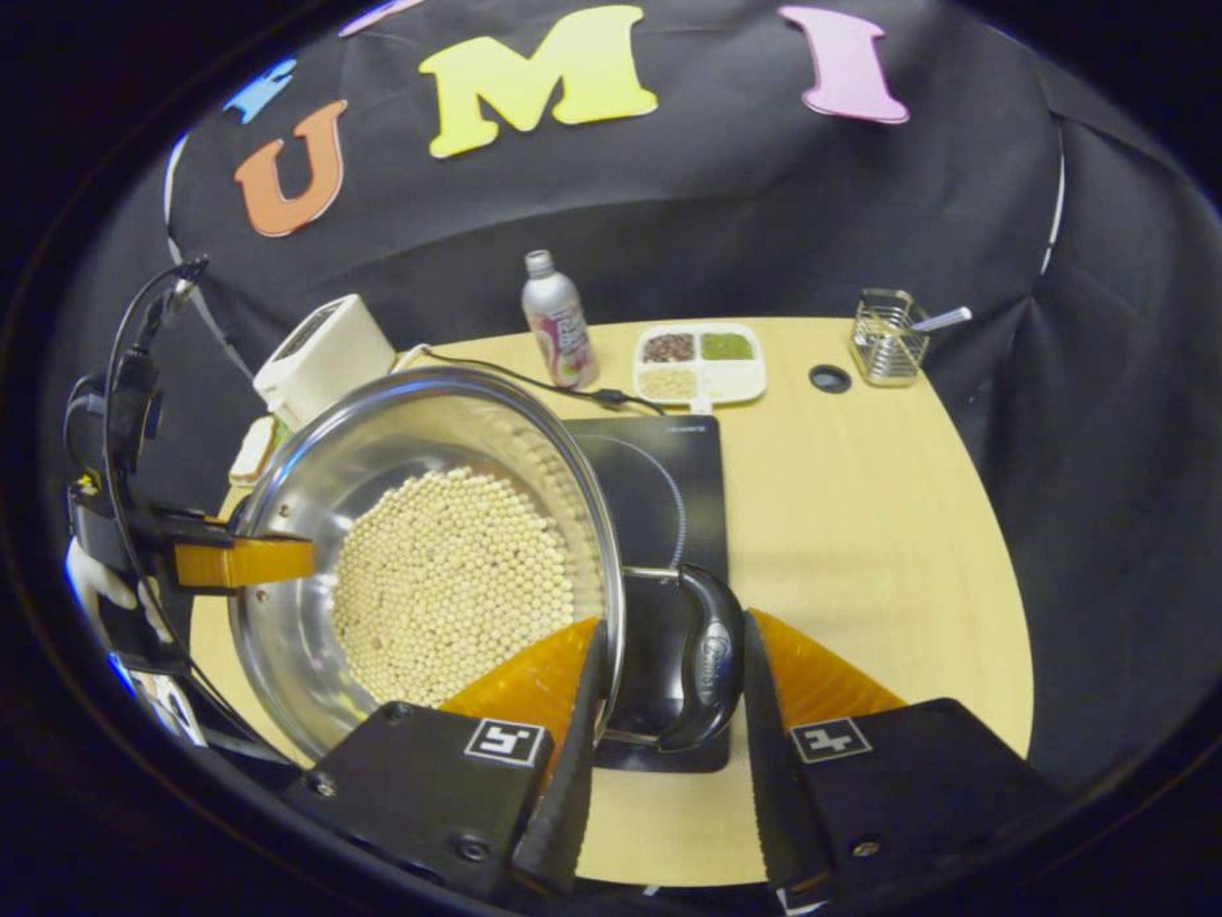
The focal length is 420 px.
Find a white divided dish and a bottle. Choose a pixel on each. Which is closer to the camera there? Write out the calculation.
White divided dish: at (728, 377), depth ~ 48.9 cm
Bottle: at (553, 312), depth ~ 42.9 cm
Depths: 42.9 < 48.9
Closer to the camera: bottle
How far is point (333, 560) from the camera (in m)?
0.211
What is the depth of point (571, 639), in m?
0.122
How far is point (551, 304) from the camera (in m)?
0.422
